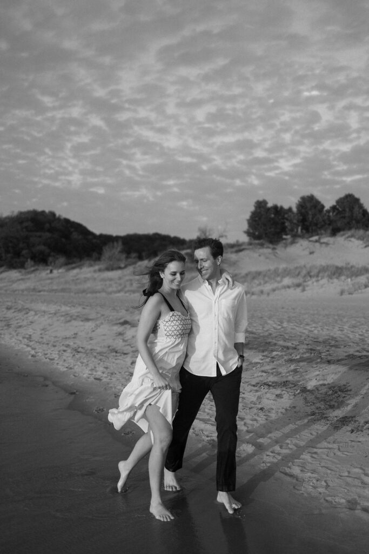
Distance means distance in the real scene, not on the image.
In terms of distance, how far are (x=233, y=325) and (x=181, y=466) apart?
129cm

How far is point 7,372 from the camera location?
916 cm

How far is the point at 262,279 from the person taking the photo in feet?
87.5

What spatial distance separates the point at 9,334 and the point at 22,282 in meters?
25.5

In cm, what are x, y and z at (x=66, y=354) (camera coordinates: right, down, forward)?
(-236, 155, 1055)

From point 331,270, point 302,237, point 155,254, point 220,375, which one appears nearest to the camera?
point 220,375

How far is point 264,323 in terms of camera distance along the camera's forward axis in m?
13.1

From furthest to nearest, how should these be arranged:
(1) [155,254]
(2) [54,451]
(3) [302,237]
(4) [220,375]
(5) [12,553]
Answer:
(1) [155,254]
(3) [302,237]
(2) [54,451]
(4) [220,375]
(5) [12,553]

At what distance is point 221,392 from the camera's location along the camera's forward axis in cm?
396

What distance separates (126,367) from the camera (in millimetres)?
8945

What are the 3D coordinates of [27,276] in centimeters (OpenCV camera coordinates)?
(-1197, -2, 4006)

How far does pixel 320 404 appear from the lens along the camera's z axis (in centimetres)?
618

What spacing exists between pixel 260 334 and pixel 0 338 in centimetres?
677

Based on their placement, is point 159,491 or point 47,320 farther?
point 47,320

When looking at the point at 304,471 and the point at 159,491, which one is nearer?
the point at 159,491

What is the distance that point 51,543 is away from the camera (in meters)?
3.50

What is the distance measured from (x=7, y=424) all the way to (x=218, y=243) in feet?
12.1

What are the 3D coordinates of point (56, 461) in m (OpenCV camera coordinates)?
(-1.21, 1.75, 5.00)

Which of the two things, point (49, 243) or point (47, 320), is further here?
point (49, 243)

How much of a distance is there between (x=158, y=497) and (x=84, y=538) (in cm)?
58

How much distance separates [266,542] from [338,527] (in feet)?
1.83

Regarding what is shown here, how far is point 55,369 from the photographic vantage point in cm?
933

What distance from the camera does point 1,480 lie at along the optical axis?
4543 mm
